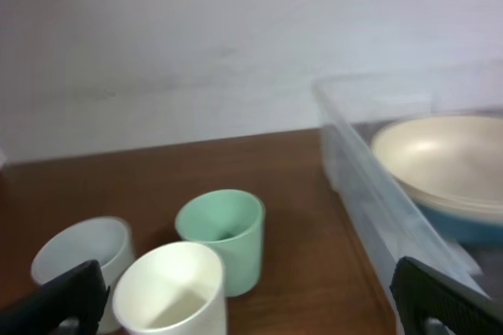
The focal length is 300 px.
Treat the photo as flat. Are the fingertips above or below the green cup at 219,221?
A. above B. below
B. below
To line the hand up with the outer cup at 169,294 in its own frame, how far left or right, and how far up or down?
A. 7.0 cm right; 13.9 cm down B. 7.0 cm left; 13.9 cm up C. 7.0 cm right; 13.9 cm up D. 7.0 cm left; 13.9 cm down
D. 7.0 cm left; 13.9 cm down
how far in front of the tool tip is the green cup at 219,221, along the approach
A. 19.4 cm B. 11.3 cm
A. 19.4 cm
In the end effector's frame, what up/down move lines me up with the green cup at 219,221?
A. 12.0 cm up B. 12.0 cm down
B. 12.0 cm down
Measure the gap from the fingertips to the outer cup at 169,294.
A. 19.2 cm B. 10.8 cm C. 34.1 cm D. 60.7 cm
A. 19.2 cm
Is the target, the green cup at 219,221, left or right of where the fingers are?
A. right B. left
B. left
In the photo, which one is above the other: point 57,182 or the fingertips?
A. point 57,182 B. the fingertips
A. point 57,182
